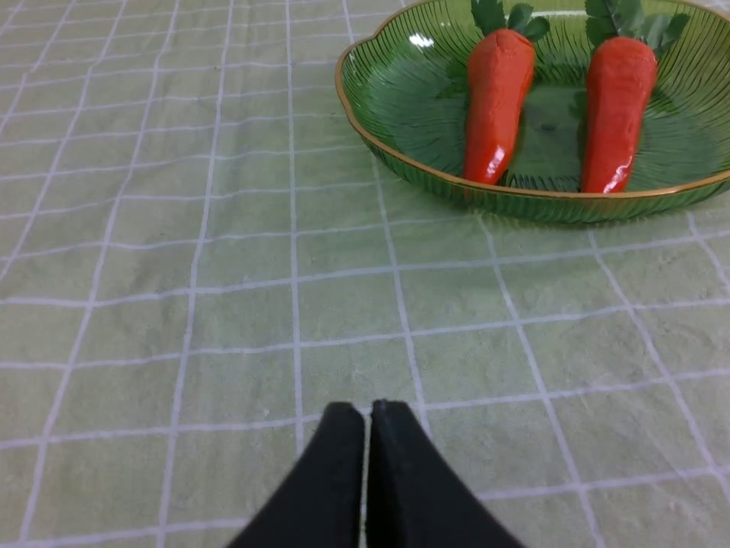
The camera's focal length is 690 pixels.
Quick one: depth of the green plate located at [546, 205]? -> The range from the camera to the green plate located at [546, 205] is 0.309 meters.
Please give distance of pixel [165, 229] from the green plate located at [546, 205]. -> A straight line from pixel [165, 229] to the green plate located at [546, 205] would be 0.189 meters long.
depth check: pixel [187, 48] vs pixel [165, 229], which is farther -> Comparing pixel [187, 48] with pixel [165, 229], the object at greater depth is pixel [187, 48].
